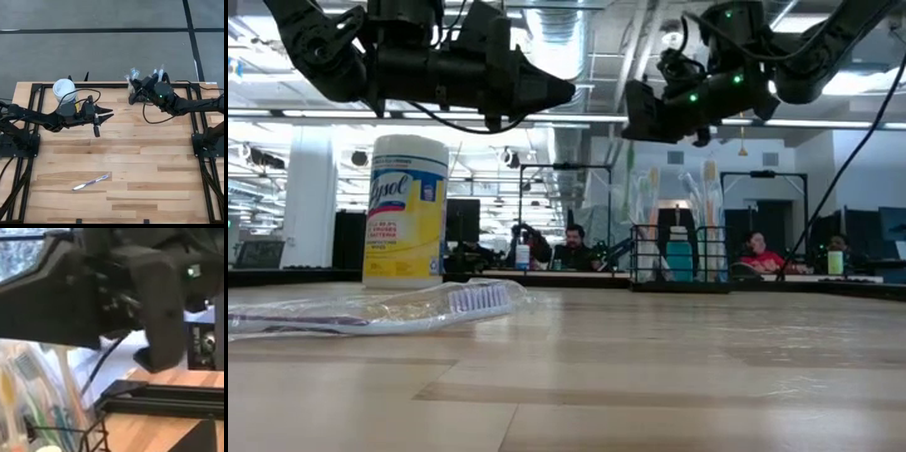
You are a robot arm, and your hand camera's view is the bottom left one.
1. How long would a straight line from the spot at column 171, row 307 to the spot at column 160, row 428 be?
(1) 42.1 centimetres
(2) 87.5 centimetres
1
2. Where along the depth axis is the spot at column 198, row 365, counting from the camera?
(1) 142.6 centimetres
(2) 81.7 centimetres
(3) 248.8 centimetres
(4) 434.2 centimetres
3
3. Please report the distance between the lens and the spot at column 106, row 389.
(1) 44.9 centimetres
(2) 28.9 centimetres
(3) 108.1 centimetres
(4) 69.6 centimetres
4
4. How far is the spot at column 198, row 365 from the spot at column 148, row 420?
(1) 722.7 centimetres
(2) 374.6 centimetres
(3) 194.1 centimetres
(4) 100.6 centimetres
3
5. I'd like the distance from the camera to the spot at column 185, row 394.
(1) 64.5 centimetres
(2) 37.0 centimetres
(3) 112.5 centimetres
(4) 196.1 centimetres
1
